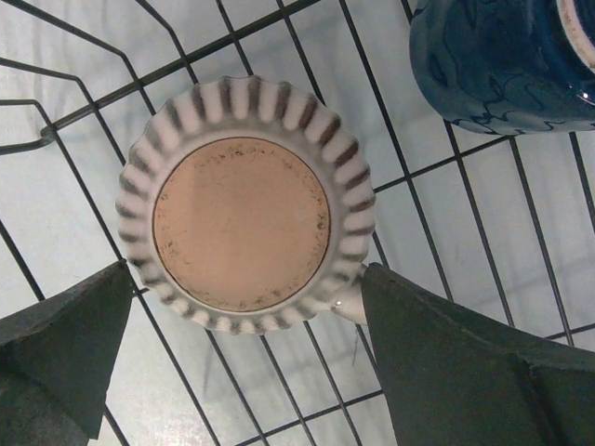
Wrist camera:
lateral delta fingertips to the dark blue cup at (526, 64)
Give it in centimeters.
Right by 8.3cm.
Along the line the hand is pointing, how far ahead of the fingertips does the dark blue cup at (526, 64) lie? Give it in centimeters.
2.9cm.
